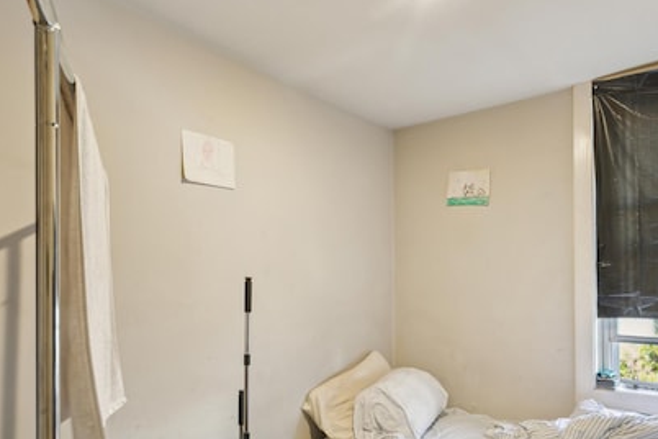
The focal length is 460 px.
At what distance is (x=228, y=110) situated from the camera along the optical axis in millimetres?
2197

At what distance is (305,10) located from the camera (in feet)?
6.18

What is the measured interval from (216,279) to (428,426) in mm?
1383

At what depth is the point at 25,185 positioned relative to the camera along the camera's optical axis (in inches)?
59.1

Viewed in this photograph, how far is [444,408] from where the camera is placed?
2.69 m

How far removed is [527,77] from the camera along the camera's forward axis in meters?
2.48

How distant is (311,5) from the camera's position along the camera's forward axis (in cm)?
185

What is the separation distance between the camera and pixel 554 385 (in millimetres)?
2468

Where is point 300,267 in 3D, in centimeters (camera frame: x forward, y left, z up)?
(250, 16, -28)

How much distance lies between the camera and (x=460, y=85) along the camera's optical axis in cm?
257

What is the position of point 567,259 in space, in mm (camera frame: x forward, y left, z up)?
(2525, -1333, -233)

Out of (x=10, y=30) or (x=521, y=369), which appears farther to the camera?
(x=521, y=369)

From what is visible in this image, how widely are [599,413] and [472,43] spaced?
5.86ft

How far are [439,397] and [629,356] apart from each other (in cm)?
105

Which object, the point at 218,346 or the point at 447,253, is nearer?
the point at 218,346

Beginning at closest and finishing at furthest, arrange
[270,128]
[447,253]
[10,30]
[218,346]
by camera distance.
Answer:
[10,30], [218,346], [270,128], [447,253]

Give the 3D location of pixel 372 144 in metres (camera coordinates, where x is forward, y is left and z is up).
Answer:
(3.14, -0.29, 0.48)

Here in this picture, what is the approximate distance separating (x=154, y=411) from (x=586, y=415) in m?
1.93

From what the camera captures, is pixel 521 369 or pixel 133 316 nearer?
pixel 133 316

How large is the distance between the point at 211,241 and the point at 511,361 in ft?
6.13

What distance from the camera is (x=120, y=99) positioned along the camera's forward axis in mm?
1793

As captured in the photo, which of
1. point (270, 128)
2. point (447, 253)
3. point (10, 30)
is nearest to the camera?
point (10, 30)

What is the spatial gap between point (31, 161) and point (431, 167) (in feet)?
7.53
